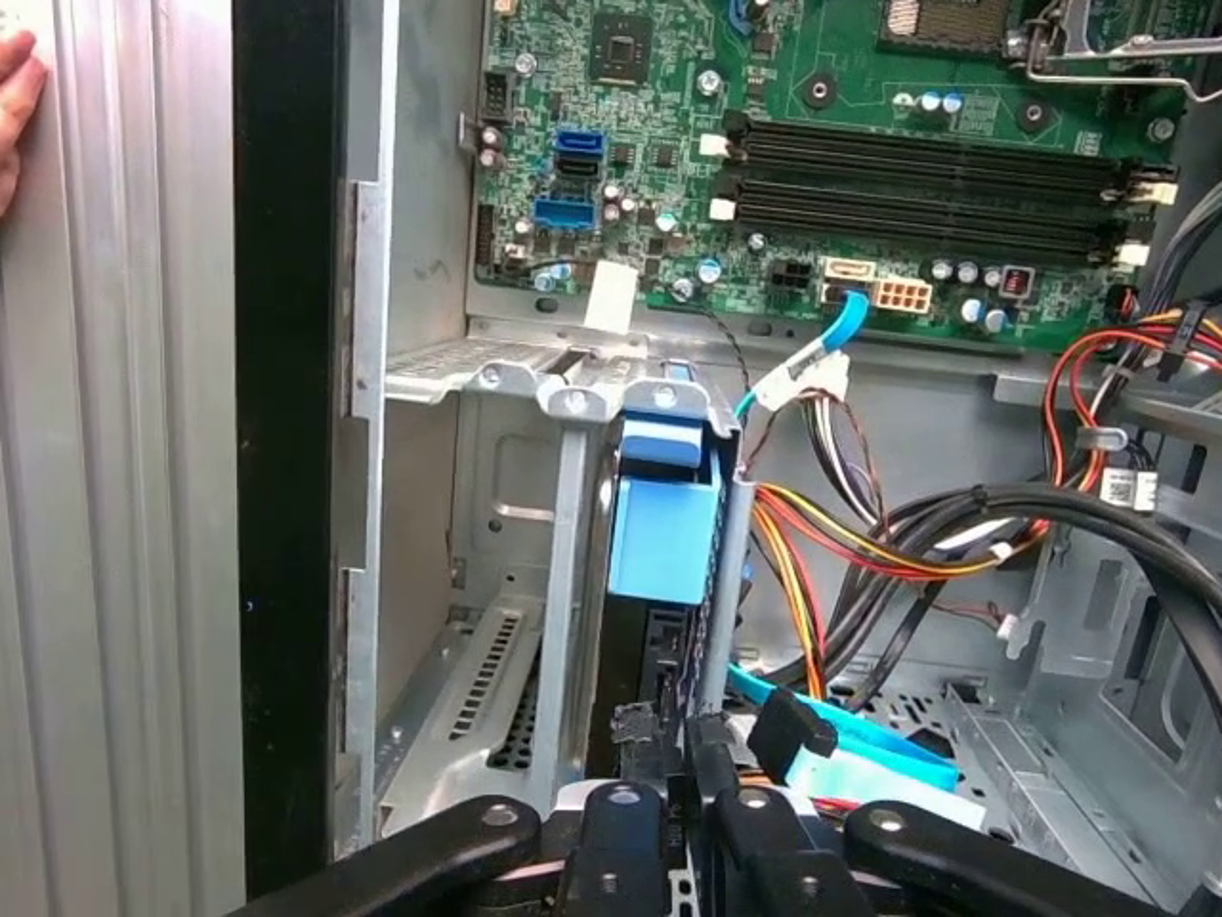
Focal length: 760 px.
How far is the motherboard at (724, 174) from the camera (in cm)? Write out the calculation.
Real size ≈ 24.2 cm
Edges: (478, 174), (1175, 174)
Size in the image = 1175 − 478 = 697 px
Distance = focal length × real size / size in the image = 760 × 24.2 / 697 = 26.4 cm
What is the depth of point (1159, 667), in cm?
30.1
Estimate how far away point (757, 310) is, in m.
0.28
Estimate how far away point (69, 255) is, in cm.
31.6
